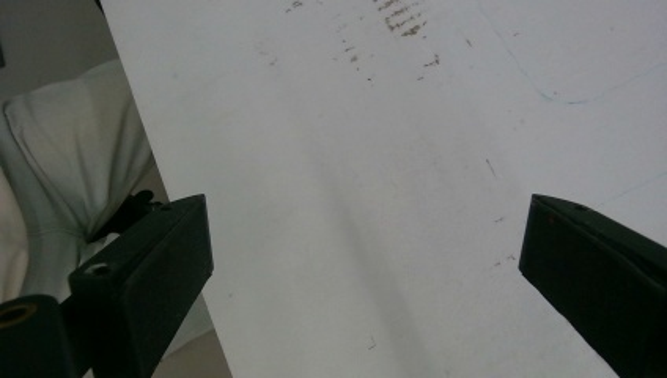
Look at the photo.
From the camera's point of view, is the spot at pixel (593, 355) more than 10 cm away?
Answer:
yep
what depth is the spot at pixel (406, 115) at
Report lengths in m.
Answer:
about 0.270 m
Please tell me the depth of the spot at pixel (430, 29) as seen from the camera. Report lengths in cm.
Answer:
about 28.3 cm
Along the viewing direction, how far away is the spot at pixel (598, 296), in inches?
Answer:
about 2.8 in
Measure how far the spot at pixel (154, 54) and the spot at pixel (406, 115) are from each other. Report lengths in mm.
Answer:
about 225 mm
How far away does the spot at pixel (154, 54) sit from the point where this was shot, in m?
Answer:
about 0.299 m
